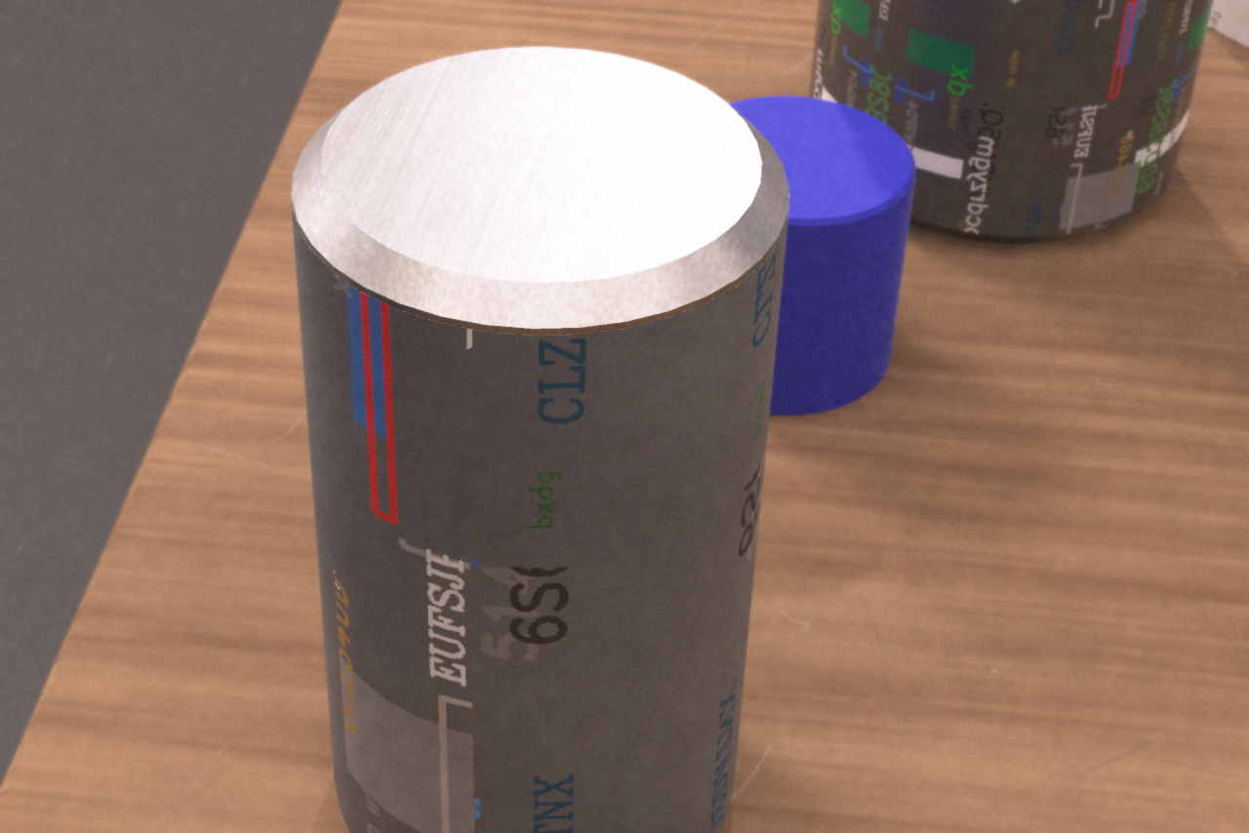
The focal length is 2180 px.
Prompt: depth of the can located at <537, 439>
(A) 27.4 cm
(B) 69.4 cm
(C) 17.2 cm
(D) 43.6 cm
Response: (A)

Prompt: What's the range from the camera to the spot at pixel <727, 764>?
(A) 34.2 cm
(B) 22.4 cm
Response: (A)

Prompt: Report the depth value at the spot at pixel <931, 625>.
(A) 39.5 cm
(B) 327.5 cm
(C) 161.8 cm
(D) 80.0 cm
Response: (A)

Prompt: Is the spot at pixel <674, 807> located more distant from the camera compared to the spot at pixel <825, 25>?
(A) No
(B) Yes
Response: (A)

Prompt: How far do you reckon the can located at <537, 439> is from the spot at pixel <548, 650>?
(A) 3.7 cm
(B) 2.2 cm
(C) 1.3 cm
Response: (A)

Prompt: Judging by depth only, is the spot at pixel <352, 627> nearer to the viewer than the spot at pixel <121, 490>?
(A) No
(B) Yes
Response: (B)

